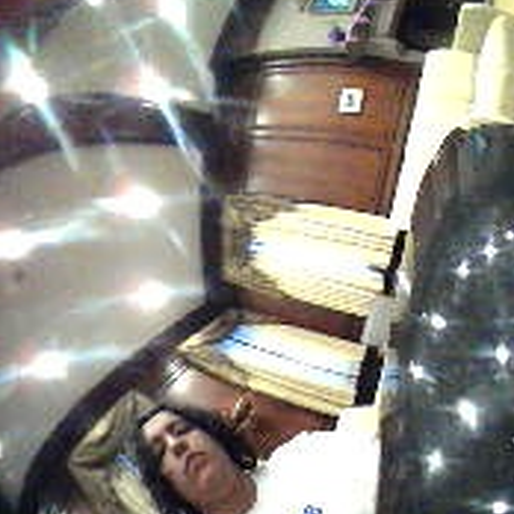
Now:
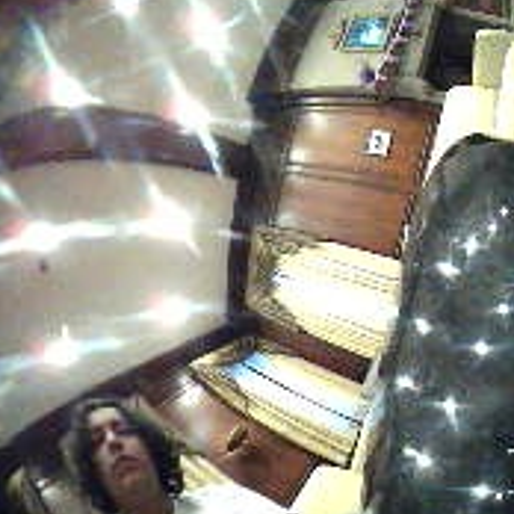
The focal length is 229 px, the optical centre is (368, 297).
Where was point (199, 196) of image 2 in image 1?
[164, 173]
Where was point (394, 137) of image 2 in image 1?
[367, 95]
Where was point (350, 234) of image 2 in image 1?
[326, 194]
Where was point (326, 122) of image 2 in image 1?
[295, 83]
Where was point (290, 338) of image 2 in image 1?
[276, 306]
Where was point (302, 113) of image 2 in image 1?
[269, 76]
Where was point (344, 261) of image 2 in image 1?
[323, 221]
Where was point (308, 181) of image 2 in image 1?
[279, 143]
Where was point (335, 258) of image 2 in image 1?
[314, 219]
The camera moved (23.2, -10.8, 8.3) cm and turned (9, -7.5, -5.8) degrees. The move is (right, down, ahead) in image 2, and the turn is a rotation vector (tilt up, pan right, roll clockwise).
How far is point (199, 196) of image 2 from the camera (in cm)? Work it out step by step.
Same point in image 1: (164, 173)
Lens distortion: too large to triangulate
Depth by eye ≈ 287.9 cm
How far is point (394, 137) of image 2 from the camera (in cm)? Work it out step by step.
Same point in image 1: (367, 95)
Lens distortion: too large to triangulate
Depth by eye ≈ 282.5 cm
